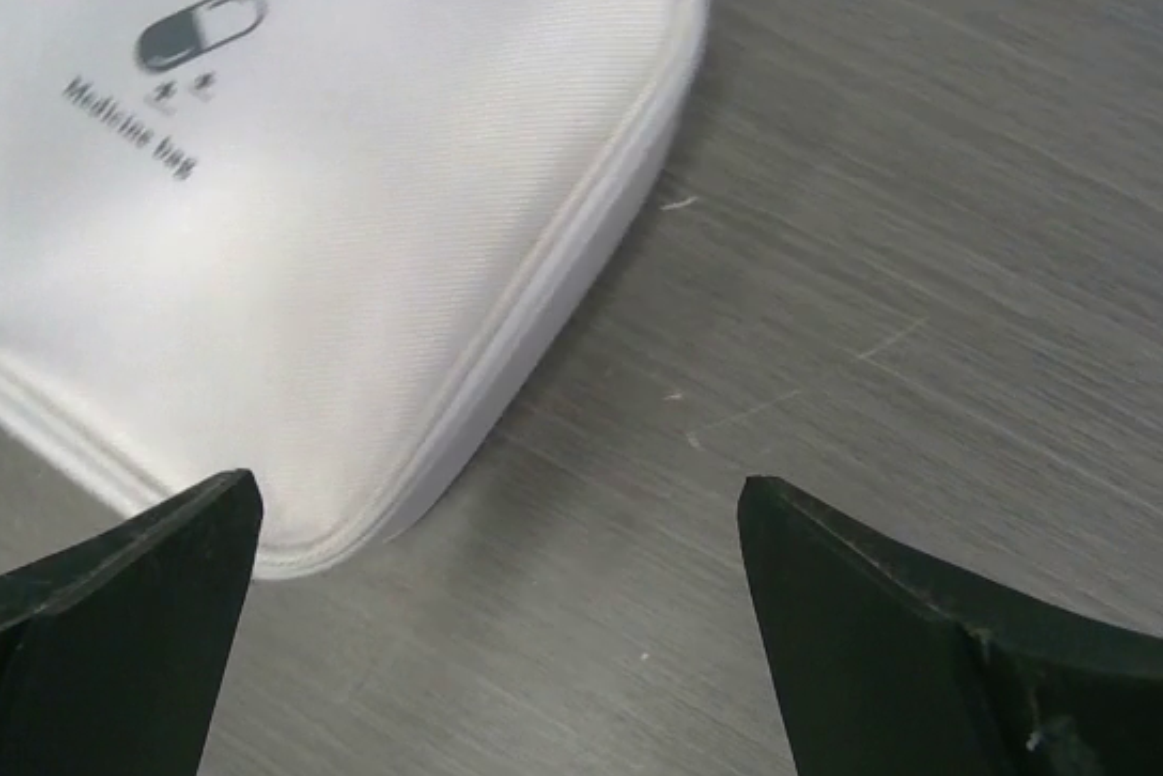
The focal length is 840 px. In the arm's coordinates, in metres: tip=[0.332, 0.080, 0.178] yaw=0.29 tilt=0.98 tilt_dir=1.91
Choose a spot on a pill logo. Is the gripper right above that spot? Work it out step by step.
Pill logo: at (231, 13)
Spot straight below the gripper: (532, 485)
Error right in the picture: about -0.082 m
Error up in the picture: about 0.134 m
Picture right, in the arm's axes = (cos(yaw), sin(yaw)) = (cos(0.29), sin(0.29)) = (0.958, 0.286)
Picture up, in the arm's axes = (-sin(yaw), cos(yaw)) = (-0.286, 0.958)
Move = error right * picture right + error up * picture up = -0.082 * (0.958, 0.286) + 0.134 * (-0.286, 0.958) = (-0.117, 0.105) m
Target = tip + move = (0.332, 0.080) + (-0.117, 0.105) = (0.215, 0.185) m
Distance to move = sqrt((-0.117)^2 + 0.105^2) = 0.157 m
Lined up (within 0.02 m)? 0.157 >= 0.02, so no
